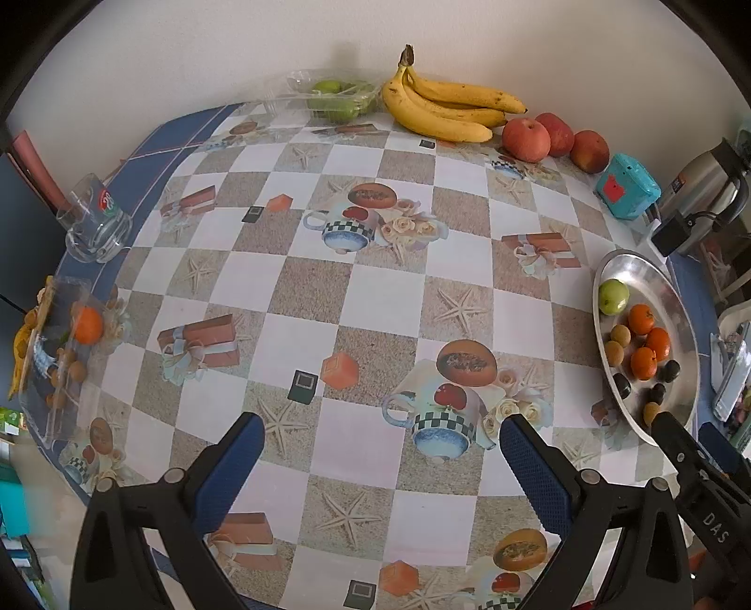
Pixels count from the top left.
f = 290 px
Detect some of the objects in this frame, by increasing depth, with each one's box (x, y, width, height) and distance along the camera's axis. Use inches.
black olive: [613, 373, 18, 26]; 8.1 in
green apple: [598, 279, 31, 37]; 8.9 in
red peach: [502, 118, 49, 45]; 11.7 in
clear plastic container: [263, 69, 122, 56]; 11.9 in
yellow banana: [407, 45, 120, 69]; 12.2 in
red peach: [536, 113, 38, 44]; 12.3 in
red peach: [570, 130, 40, 44]; 12.3 in
yellow banana: [382, 49, 111, 94]; 12.6 in
yellow banana: [403, 79, 104, 49]; 12.8 in
green fruit: [311, 80, 32, 14]; 13.9 in

